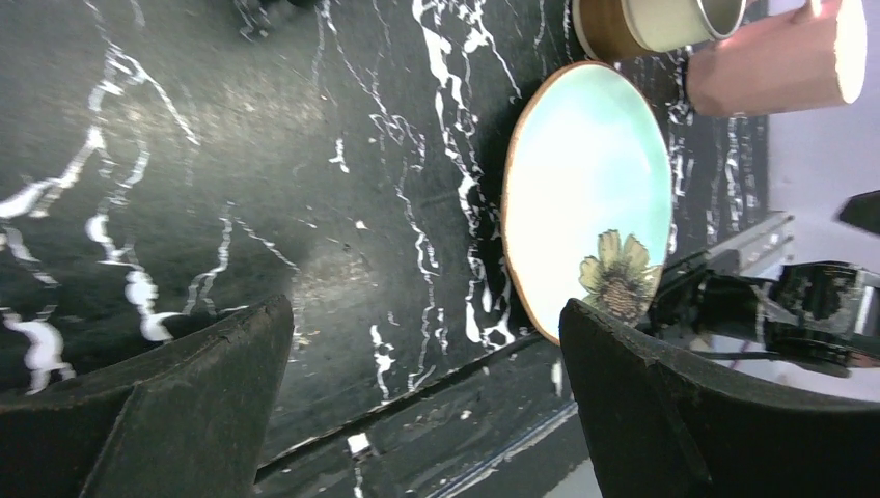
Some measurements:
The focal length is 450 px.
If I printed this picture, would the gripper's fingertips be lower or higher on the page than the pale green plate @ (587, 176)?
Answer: lower
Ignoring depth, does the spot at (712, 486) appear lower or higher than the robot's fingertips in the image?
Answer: lower
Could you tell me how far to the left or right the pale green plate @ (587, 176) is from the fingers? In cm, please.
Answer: right 11.5 cm
